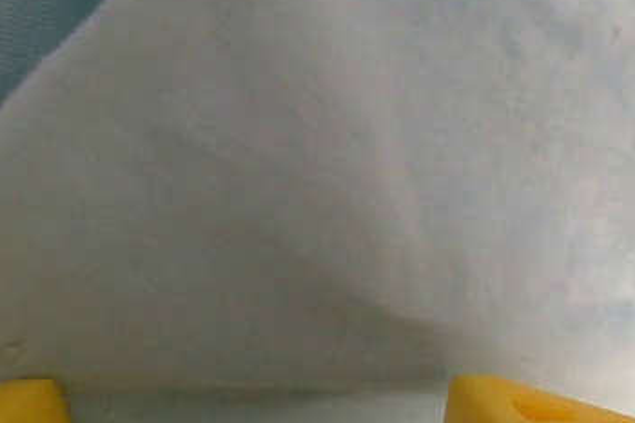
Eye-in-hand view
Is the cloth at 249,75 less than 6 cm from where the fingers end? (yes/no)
yes

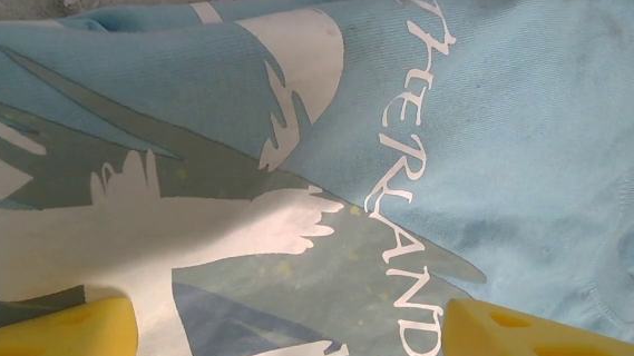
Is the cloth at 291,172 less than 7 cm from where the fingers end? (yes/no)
yes

